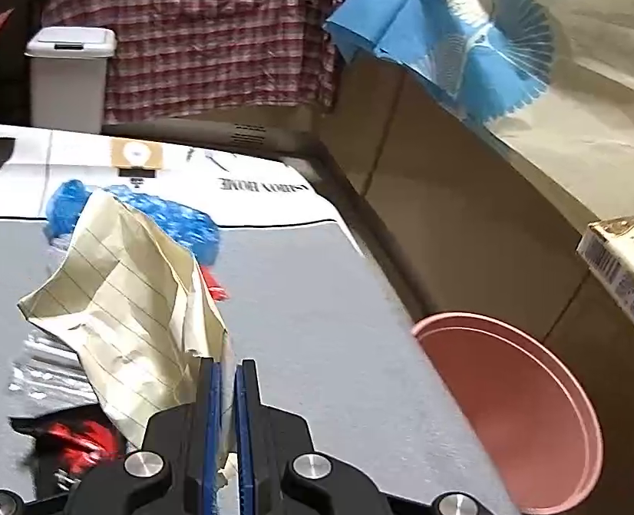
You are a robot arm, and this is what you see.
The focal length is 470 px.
**Question:** Is the spot at pixel [469, 182] farther from the camera than the spot at pixel [245, 56], or is it the other way around?
**Answer:** the spot at pixel [245, 56]

**Question:** What's the distance to the spot at pixel [523, 252] from the camera position? No need to be exact. Say it as you would aloud.
**Answer:** sixty-six centimetres

**Question:** Work out how far the spot at pixel [1, 264] is from the camera's viewpoint. No need to be exact. Say it as you would aloud.
**Answer:** thirty-one centimetres

**Question:** How far is the spot at pixel [518, 473] from where the picture was taken? No need to be exact. Say it as you would aloud.
**Answer:** fifty centimetres

**Question:** What's the z-distance of the spot at pixel [211, 378] from the camera? No need to be exact. Say it as you would aloud.
**Answer:** eleven centimetres

